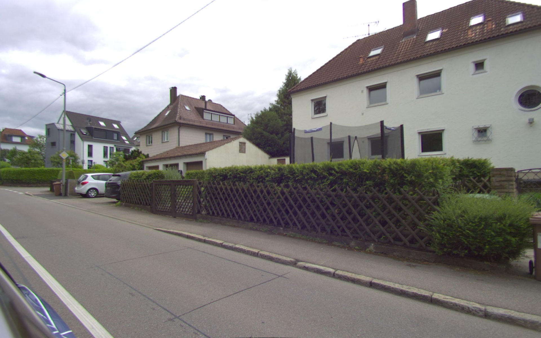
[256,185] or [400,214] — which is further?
[256,185]

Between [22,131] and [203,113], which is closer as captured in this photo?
[203,113]

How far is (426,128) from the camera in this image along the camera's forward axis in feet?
44.7

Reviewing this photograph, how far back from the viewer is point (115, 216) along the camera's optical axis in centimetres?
1031

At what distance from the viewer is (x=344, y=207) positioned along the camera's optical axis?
6.08 metres

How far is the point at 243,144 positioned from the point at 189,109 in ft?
49.7

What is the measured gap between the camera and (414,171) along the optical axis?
17.2 feet

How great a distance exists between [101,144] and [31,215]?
2030 inches

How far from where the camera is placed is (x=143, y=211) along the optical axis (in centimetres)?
1143

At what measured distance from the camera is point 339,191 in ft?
19.7

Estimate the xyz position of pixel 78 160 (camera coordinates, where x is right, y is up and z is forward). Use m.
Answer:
(-35.16, 1.28, 52.59)

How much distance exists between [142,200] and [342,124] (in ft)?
38.0

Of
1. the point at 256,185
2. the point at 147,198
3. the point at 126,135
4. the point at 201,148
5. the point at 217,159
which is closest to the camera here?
the point at 256,185

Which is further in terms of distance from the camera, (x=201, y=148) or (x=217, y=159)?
(x=201, y=148)

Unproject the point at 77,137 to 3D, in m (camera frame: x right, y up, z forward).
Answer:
(-35.56, 5.60, 53.05)

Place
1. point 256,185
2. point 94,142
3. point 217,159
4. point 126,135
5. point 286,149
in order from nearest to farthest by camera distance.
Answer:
point 256,185 → point 217,159 → point 286,149 → point 94,142 → point 126,135

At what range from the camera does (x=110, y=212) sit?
11.2m

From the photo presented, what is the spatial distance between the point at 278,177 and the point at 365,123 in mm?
10373

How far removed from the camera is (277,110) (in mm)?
26468

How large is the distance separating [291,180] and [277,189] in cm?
45

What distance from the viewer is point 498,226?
160 inches

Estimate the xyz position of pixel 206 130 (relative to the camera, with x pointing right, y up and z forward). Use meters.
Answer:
(-6.71, 4.09, 31.70)

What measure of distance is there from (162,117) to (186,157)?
16.0m
